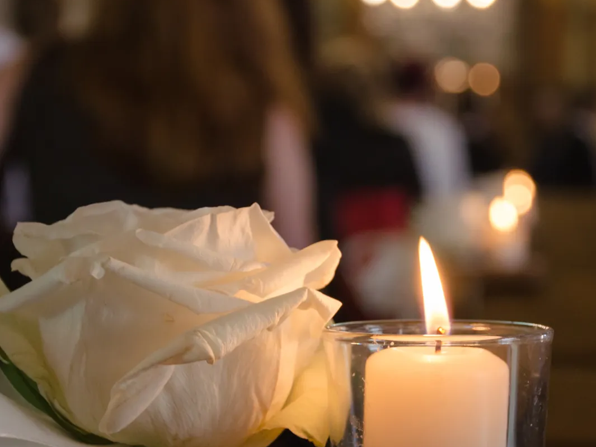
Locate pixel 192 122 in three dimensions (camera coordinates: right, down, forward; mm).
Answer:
(-142, -136, 1554)

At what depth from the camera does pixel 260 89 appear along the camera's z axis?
162 centimetres

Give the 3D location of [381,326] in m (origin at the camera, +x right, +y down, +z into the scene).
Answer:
(0.03, 0.04, 0.46)

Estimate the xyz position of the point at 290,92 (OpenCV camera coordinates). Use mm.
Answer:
(-11, -190, 1668)

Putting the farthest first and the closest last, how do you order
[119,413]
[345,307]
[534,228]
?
[534,228] → [345,307] → [119,413]

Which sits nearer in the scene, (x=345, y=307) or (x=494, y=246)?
(x=345, y=307)

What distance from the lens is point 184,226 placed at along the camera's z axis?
40 centimetres

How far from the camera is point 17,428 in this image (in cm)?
42

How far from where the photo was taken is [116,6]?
1565 mm

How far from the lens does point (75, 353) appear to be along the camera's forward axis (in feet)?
1.36

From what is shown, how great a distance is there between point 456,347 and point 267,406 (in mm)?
74

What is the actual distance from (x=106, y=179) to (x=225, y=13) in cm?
28

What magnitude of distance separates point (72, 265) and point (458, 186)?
17.3 feet

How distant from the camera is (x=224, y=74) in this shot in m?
1.58

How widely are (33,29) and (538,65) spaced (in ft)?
38.3

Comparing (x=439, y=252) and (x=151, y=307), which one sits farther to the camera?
(x=439, y=252)

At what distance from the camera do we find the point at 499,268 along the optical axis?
2.91 metres

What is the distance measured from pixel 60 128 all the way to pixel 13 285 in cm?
74

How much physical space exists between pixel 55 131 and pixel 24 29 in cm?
145

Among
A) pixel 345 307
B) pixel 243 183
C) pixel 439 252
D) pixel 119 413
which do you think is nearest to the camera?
pixel 119 413

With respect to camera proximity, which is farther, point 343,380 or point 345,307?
point 345,307

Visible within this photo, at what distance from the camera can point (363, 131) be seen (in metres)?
3.46

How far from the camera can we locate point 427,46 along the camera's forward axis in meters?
16.0
